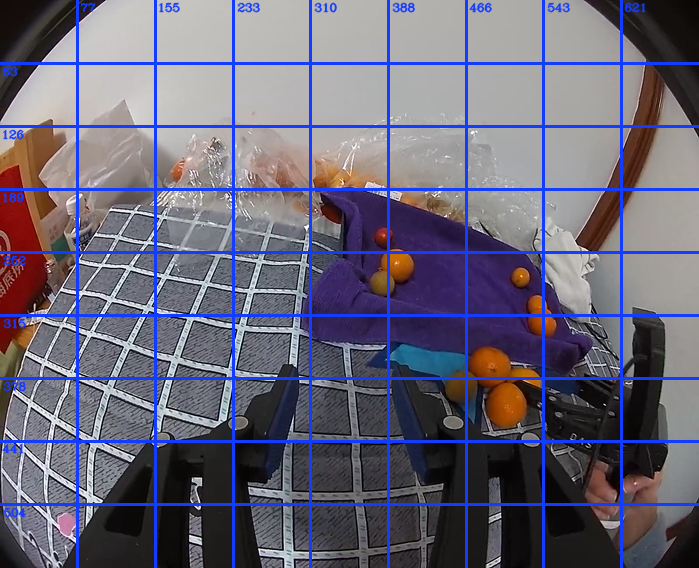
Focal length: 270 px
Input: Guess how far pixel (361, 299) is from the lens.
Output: 7.8 in
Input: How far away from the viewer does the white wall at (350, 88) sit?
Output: 13.5 in
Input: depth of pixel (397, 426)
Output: 6.8 in
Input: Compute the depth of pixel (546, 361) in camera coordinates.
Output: 10.0 in
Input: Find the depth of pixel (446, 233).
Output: 14.5 in
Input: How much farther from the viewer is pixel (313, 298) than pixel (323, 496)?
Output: 2.7 in
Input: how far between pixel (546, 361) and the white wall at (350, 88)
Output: 19.7 in
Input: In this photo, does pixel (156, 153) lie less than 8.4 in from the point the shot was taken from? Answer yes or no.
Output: no
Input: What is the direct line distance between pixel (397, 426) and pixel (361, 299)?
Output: 3.8 in
